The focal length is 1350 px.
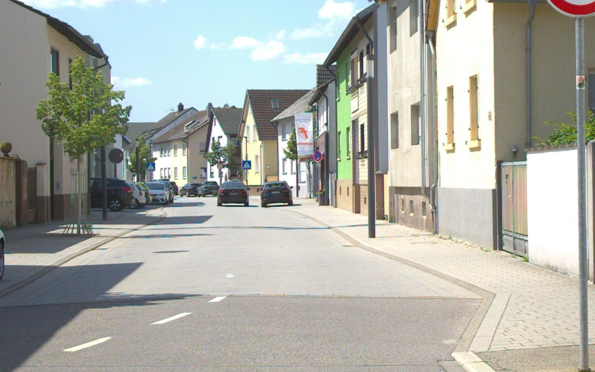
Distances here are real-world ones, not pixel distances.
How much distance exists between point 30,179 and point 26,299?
89.5 feet

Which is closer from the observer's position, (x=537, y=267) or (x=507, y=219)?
(x=537, y=267)

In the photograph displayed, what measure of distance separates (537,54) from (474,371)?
16041mm

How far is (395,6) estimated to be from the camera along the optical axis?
47.7 meters

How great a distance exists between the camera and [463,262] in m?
22.3

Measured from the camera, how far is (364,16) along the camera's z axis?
157 feet

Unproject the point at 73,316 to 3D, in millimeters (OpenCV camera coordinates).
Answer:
(-2437, 1414, 14774)

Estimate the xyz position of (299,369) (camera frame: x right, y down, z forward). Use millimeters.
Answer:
(17, 1459, 10818)

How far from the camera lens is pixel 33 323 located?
560 inches

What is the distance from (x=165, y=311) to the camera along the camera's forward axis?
1474cm

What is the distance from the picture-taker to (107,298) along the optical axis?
1641 centimetres

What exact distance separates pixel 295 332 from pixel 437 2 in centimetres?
2196

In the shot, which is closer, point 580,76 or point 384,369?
point 384,369

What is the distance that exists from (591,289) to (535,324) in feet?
12.1

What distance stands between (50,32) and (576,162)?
32.4m

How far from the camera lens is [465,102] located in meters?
31.3

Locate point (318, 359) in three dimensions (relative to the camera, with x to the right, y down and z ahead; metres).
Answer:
(0.17, 1.44, 11.31)

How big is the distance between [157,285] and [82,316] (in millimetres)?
3638

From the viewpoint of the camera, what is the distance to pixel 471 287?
17801mm

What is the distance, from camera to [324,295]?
53.3ft

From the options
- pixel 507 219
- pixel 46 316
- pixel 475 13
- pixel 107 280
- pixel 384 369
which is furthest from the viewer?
pixel 475 13

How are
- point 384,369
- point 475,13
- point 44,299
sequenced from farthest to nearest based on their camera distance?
point 475,13 > point 44,299 > point 384,369

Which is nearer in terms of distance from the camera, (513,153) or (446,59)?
(513,153)
